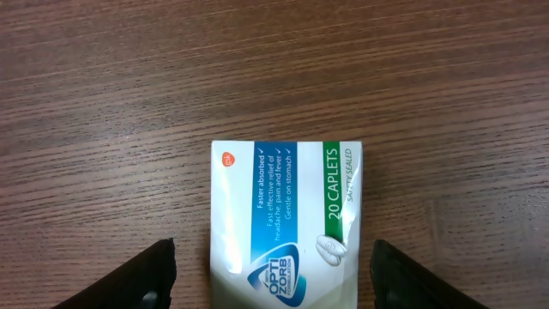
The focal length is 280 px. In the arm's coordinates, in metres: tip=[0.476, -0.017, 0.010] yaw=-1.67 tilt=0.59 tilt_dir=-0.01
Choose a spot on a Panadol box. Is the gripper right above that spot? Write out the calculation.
Panadol box: pixel (286, 184)
Where the gripper would land: (272, 254)
Offset right in the picture ≈ 0.005 m
Offset up in the picture ≈ 0.024 m
Picture right, in the arm's axes = (cos(yaw), sin(yaw)) = (cos(-1.67), sin(-1.67)) = (-0.099, -0.995)
Picture up, in the arm's axes = (-sin(yaw), cos(yaw)) = (0.995, -0.099)
Move = offset right × picture right + offset up × picture up = 0.005 × (-0.099, -0.995) + 0.024 × (0.995, -0.099) = (0.023, -0.007) m
Goal = tip + move = (0.476, -0.017) + (0.023, -0.007) = (0.499, -0.024) m
Length of the move = √(0.023² + (-0.007)²) = 0.024 m
Lined up (within 0.02 m)? 0.024 ≥ 0.02, so no
